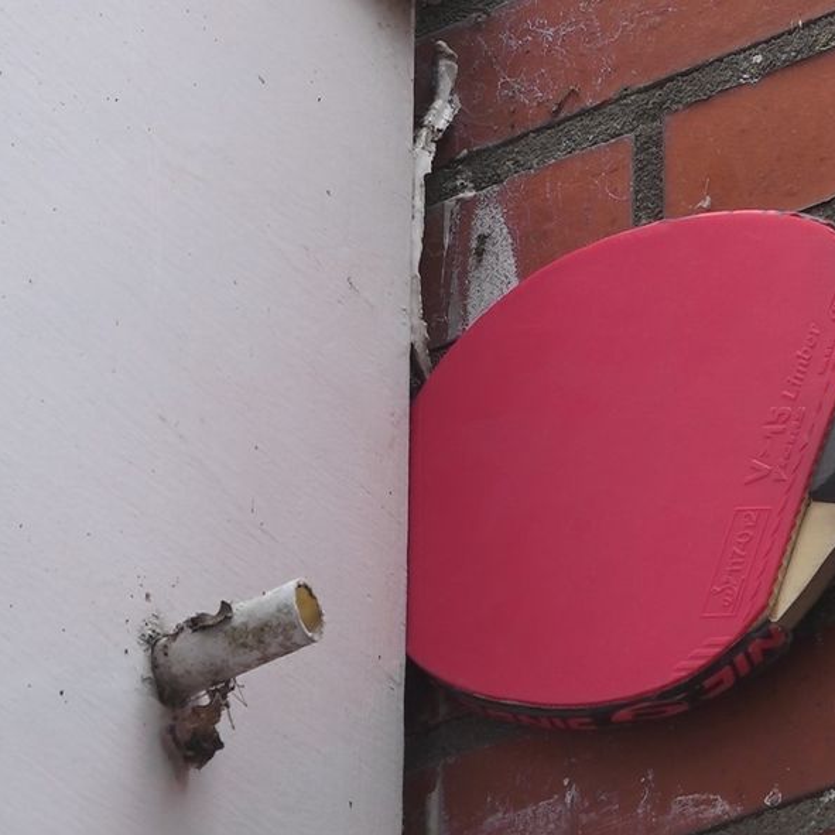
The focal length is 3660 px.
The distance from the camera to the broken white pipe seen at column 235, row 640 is 41.3 inches.
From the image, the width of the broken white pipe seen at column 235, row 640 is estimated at 0.8 inches.
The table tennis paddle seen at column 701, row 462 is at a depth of 44.2 inches.
